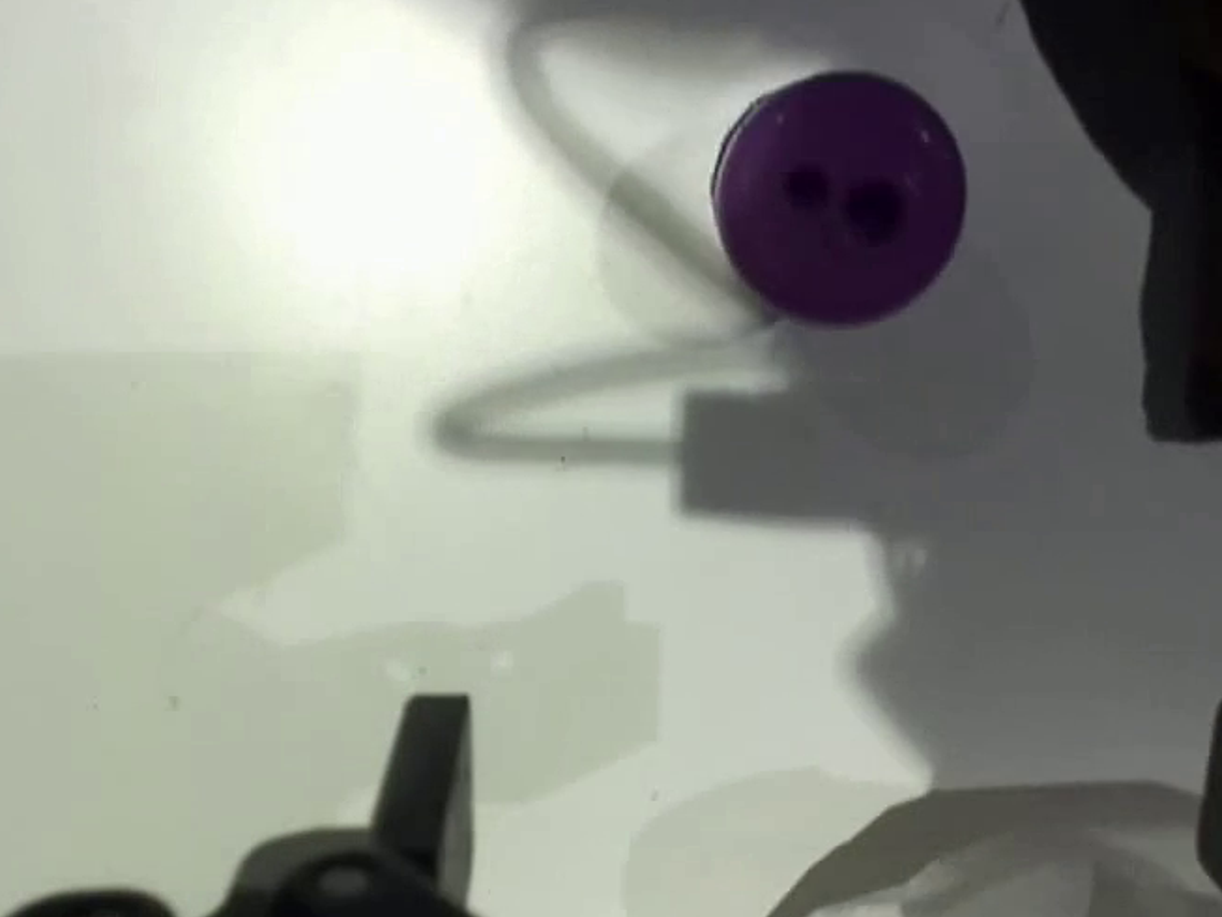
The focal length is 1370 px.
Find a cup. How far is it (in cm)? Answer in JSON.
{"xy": [837, 199], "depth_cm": 25.1}
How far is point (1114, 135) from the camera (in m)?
0.298
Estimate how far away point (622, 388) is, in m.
0.323
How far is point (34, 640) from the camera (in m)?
0.353
